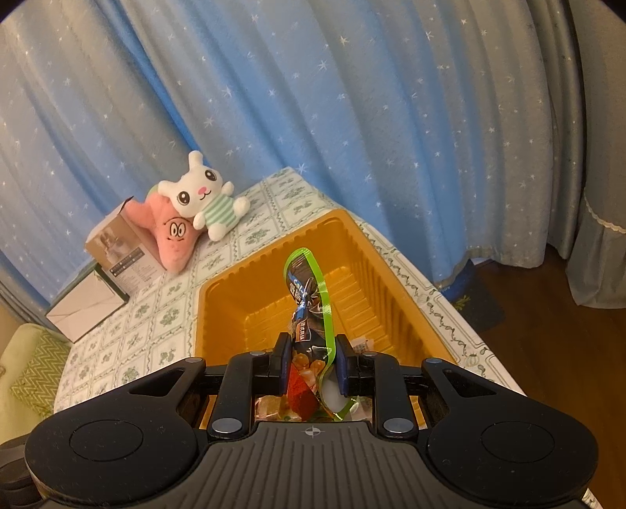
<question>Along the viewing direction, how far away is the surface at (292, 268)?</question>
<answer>Roughly 17 cm from the viewpoint.</answer>
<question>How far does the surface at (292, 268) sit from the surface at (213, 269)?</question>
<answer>Straight line: 39 cm.</answer>
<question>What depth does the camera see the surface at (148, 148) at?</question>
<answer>I'd say 65 cm.</answer>
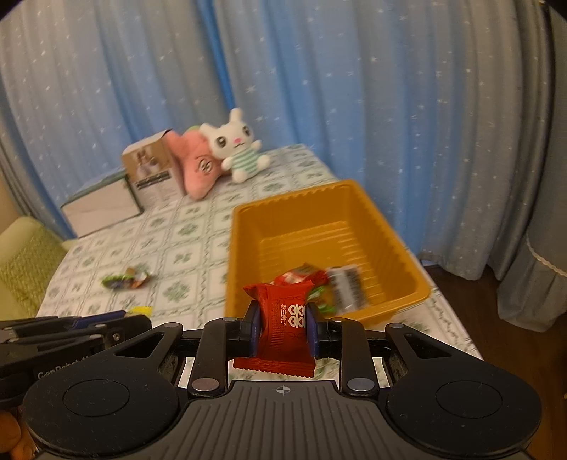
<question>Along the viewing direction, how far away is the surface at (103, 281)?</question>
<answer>Roughly 42 cm from the viewpoint.</answer>
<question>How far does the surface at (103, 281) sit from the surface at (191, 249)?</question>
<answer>Straight line: 19 cm.</answer>
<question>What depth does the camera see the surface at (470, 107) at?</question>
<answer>I'd say 69 cm.</answer>
